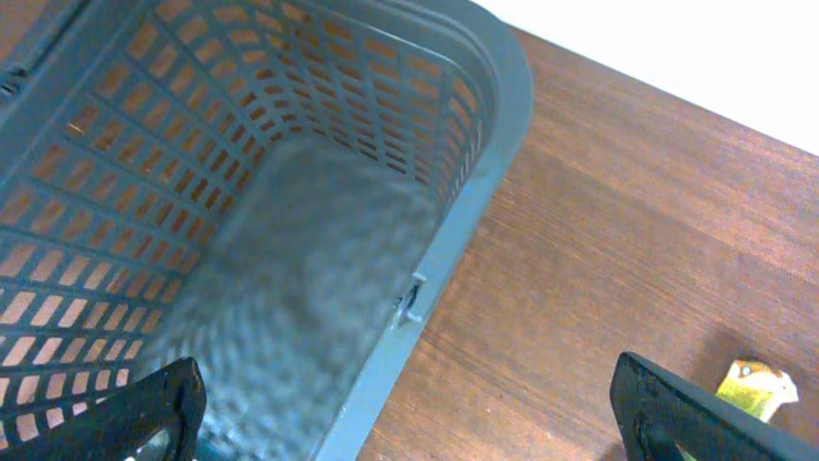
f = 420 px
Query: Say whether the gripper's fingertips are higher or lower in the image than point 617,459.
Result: higher
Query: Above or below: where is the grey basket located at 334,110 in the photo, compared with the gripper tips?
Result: above
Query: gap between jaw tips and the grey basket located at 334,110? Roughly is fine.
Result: approx. 0.37 m
